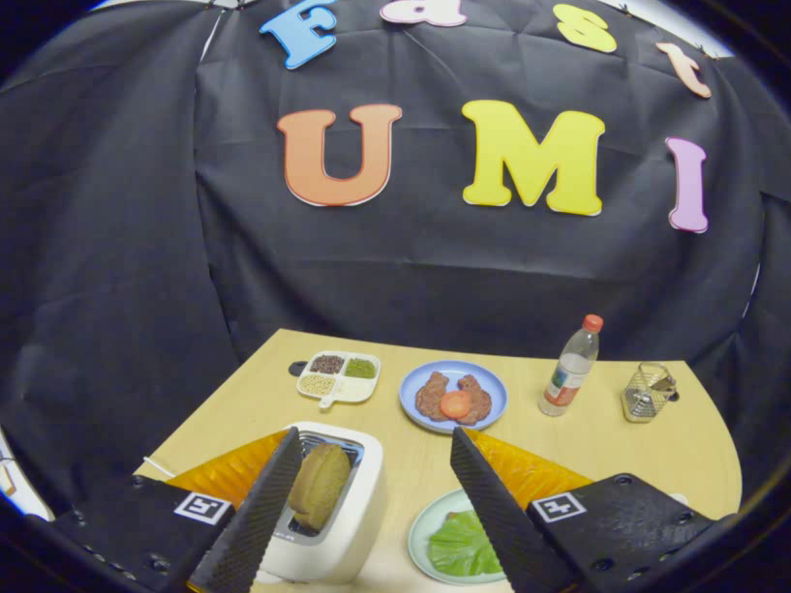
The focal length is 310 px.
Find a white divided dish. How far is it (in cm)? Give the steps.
Pixel: (339, 375)
Endpoints: (298, 379), (378, 379)
Size in the image = 378 - 298 = 80 px
True size ≈ 15.9 cm
Distance = focal length × true size / size in the image = 310 × 15.9 / 80 = 61.6 cm
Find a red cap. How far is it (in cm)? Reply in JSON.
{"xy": [593, 325], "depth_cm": 40.7}
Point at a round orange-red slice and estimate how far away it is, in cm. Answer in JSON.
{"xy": [455, 404], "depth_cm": 51.4}
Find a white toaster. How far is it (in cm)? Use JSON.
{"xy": [339, 518], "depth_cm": 19.9}
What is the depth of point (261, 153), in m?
0.689
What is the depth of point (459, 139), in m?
0.624
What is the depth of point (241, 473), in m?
0.093
